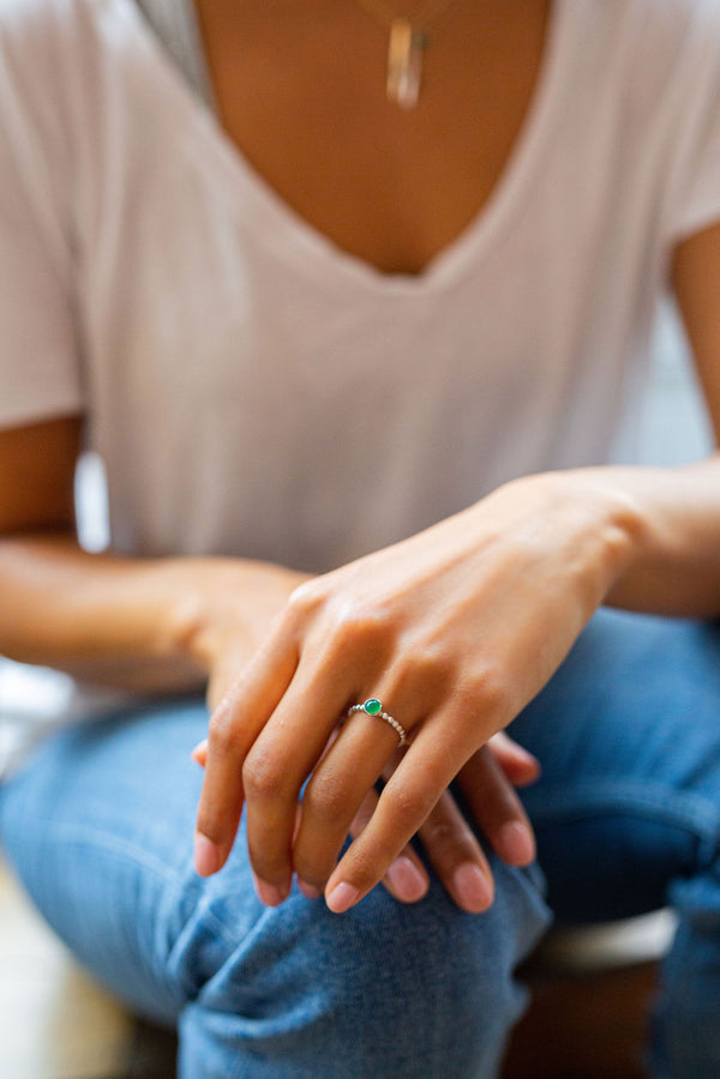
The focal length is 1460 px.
How far from the camera would you say the spot at pixel (664, 719) is? 50.2 cm.
The spot at pixel (214, 121) is how far from the camera? 49.3 cm.
The spot at pixel (490, 40) — depth? 51.4 cm.
What's the depth to the gold pendant? 50.8 cm.
